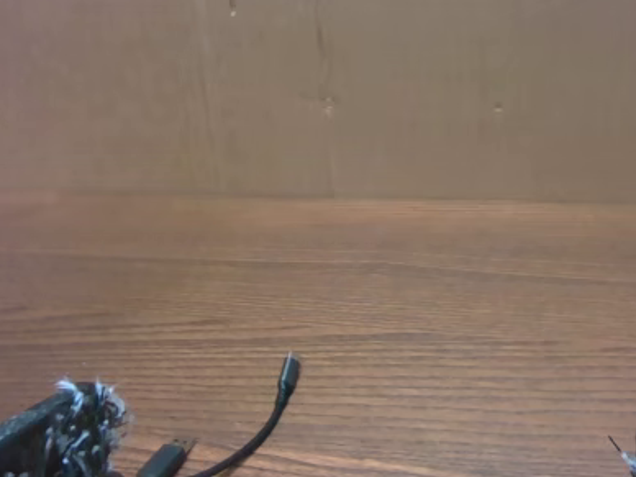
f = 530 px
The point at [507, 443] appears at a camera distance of 30 centimetres.
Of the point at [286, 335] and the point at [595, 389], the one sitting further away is the point at [286, 335].
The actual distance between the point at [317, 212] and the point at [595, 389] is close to 37 centimetres.
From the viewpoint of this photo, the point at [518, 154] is 57 centimetres away.
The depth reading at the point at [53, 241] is 62 centimetres.
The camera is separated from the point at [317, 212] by 62 centimetres.
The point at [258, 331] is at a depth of 43 centimetres.
